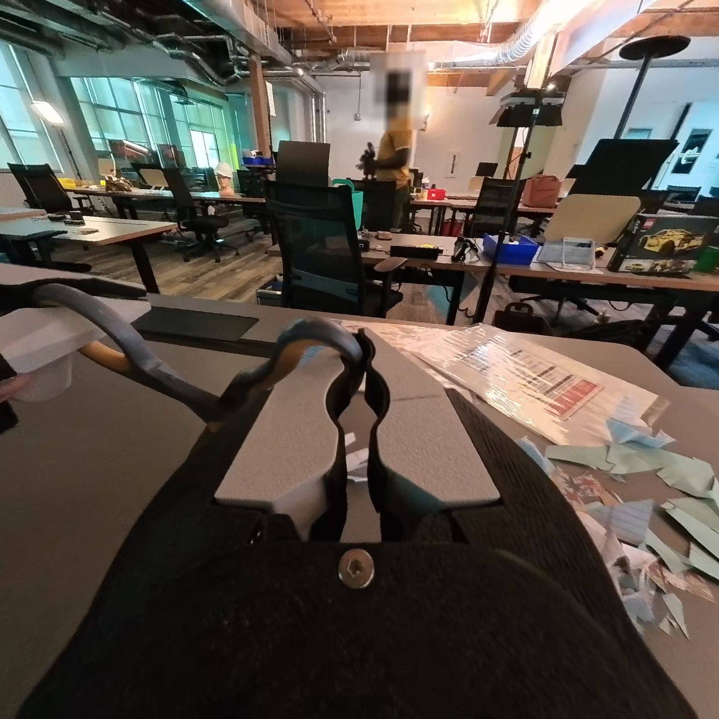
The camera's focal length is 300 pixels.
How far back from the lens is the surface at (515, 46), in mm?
4556
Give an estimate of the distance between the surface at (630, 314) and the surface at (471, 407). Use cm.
375.4
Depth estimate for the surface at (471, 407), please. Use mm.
89
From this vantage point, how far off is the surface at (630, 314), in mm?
2840
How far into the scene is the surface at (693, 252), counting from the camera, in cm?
147.1
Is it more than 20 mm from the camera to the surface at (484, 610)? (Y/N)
Y
